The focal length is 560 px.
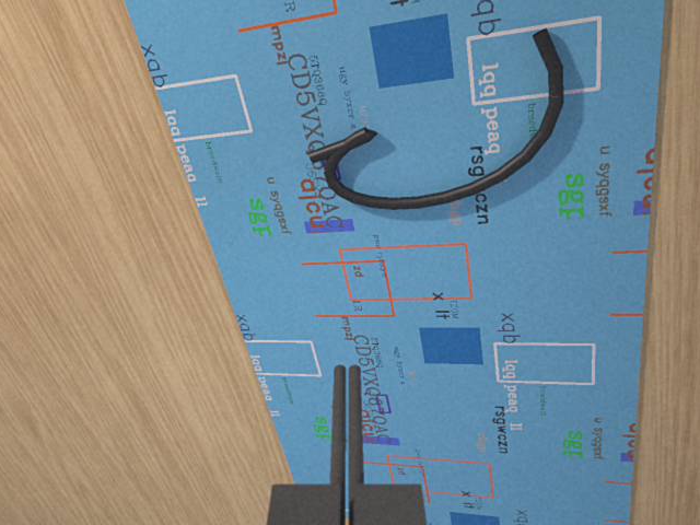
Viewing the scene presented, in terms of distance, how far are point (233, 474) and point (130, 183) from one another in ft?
0.889

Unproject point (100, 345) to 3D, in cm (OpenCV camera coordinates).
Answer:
(-19.7, 6.5, 44.3)

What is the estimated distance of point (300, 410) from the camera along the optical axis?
16.44 inches

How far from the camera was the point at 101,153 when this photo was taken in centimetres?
34.7

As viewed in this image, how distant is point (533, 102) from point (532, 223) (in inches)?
2.52

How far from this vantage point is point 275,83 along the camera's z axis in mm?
292

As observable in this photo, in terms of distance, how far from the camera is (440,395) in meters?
0.373

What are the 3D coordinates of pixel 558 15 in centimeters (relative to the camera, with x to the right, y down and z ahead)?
(9.1, -10.7, 24.2)

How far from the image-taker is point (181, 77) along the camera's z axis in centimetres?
30.4

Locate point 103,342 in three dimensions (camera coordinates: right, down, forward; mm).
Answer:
(-194, 63, 441)

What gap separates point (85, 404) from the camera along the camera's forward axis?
0.490m

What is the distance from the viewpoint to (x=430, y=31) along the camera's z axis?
0.259m

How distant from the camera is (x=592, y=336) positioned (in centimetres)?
31.9

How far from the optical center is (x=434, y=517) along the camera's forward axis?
0.440 metres
